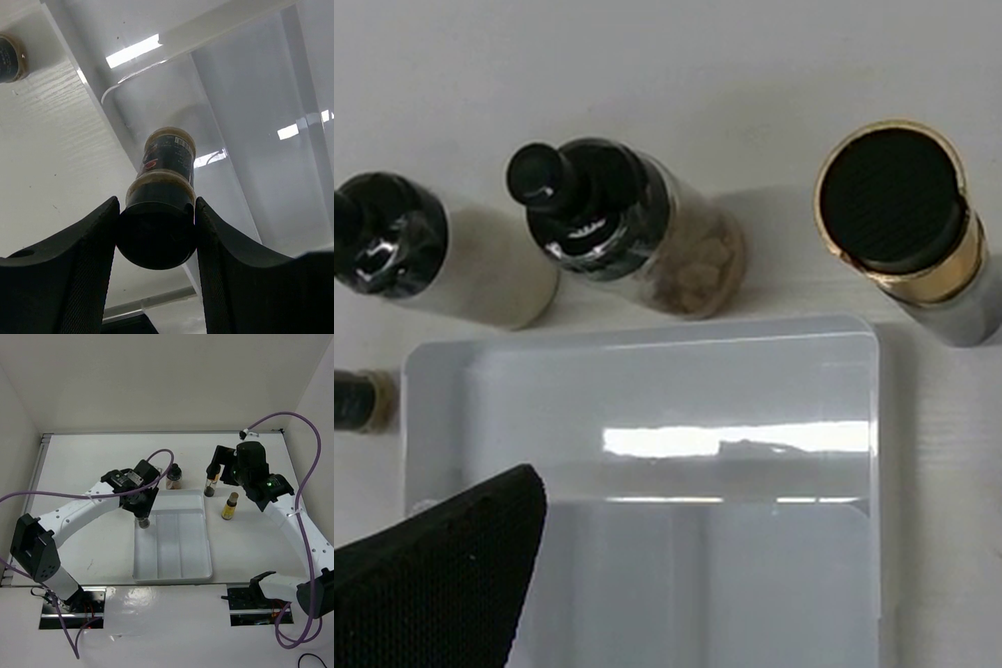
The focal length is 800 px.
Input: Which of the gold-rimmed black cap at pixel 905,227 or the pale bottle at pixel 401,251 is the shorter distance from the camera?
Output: the gold-rimmed black cap
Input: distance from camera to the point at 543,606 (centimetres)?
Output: 44.8 centimetres
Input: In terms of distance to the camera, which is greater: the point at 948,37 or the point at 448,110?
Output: the point at 448,110
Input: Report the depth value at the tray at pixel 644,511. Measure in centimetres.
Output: 42.7 centimetres
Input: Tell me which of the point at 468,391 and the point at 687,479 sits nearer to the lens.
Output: the point at 687,479
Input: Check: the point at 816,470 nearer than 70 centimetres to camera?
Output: yes
